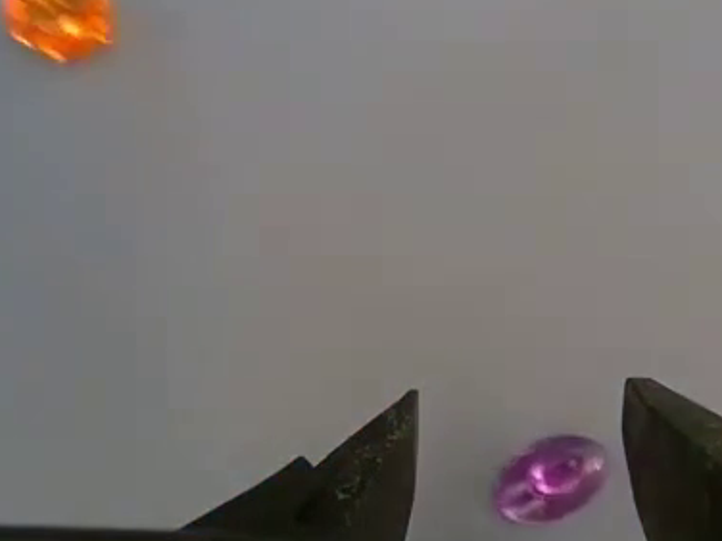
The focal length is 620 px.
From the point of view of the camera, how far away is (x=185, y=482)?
0.121 m

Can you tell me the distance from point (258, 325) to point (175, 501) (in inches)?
1.46

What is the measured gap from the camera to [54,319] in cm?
13.8

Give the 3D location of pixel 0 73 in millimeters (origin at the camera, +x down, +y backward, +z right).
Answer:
(-48, -169, -88)

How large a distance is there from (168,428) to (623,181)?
0.372 ft

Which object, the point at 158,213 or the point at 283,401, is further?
the point at 158,213

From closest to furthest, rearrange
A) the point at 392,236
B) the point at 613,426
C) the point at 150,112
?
the point at 613,426 → the point at 392,236 → the point at 150,112

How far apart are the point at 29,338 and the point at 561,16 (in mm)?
150

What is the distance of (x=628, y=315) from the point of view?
12.7 cm

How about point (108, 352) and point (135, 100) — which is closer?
point (108, 352)

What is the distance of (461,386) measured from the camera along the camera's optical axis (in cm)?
12.4

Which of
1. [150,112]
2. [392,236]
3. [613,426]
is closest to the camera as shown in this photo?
[613,426]

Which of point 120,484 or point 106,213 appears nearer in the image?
point 120,484

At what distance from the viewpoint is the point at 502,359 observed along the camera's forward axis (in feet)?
0.412

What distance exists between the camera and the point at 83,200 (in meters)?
0.151

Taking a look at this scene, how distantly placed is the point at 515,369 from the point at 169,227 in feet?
0.269

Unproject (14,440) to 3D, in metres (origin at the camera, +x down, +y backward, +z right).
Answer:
(0.033, -0.128, -0.066)

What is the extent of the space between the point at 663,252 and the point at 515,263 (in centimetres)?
3.4

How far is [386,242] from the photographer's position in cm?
13.9

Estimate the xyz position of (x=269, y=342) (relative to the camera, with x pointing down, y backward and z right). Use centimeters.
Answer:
(1.5, -13.2, -1.8)

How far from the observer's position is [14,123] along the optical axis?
162 mm

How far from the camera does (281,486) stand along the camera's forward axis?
66 millimetres
